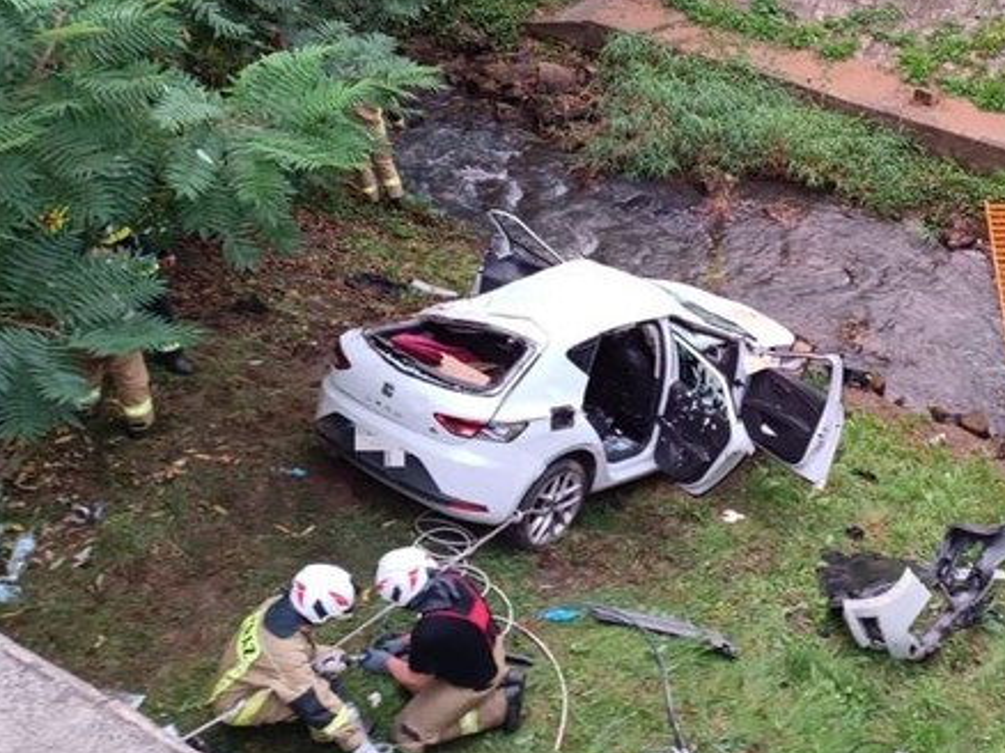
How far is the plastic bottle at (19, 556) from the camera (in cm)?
657.4
